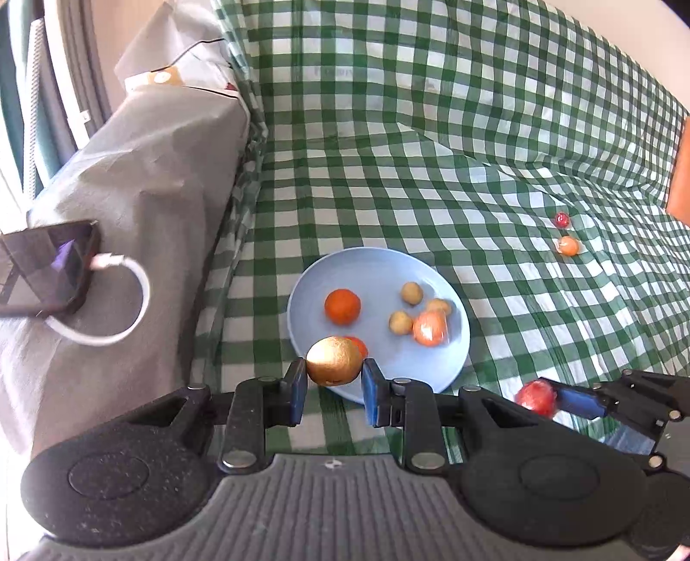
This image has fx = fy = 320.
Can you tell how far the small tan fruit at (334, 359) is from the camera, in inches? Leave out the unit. 5.2
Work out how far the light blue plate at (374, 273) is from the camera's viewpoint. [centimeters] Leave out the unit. 38.7
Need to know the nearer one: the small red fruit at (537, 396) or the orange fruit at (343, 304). small red fruit
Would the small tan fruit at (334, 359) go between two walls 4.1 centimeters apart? Yep.
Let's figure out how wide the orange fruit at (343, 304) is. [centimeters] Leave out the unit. 3.7
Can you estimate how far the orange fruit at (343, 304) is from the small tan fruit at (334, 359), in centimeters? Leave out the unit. 19.9
